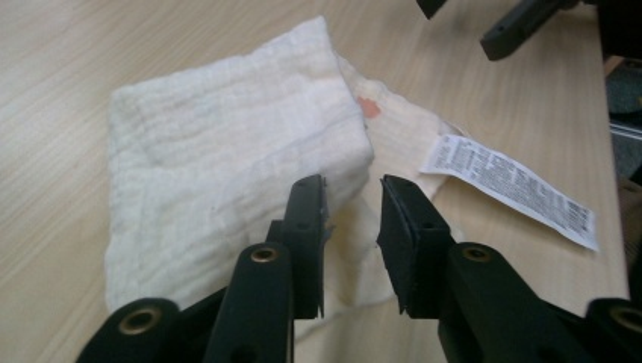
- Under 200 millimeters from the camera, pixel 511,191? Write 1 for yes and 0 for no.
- 1
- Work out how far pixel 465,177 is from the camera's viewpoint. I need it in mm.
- around 171 millimeters
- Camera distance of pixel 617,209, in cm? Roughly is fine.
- around 18 centimeters
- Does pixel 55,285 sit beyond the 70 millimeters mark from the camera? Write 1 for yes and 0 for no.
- 1
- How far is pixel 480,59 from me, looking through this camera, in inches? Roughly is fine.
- around 10 inches
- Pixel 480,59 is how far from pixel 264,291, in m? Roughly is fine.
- around 0.26 meters
